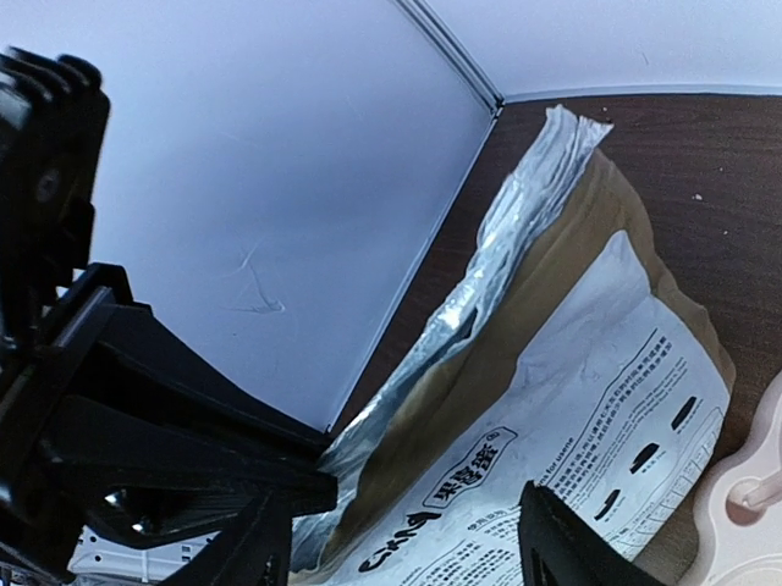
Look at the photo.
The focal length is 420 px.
fingertip offset to the bag seen at [566, 371] (centimetres; use signs: + is right and up and forward) ... [+5.6, +0.9, +4.7]
